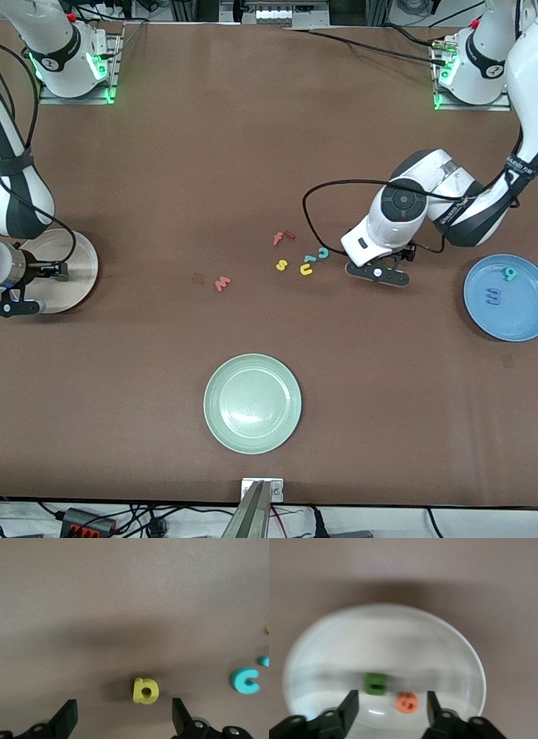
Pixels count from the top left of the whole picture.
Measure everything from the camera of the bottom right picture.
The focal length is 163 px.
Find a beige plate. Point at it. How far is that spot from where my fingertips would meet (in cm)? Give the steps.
Where the fingertips would meet: at (393, 697), depth ≈ 16.4 cm
Beige plate: at (324, 643), depth ≈ 15.3 cm
Ahead = object depth − fingertip depth = 15.3 − 16.4 = -1.1 cm
Right of the fingertips ≈ -6.5 cm
Down from the fingertips ≈ -5.6 cm
Total distance = √(ahead² + right² + down²) = √((-1.1)² + (-6.5)² + (-5.6)²) = 8.6 cm
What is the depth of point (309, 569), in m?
0.144
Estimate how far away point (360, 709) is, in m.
0.191
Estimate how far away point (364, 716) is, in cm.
19.5
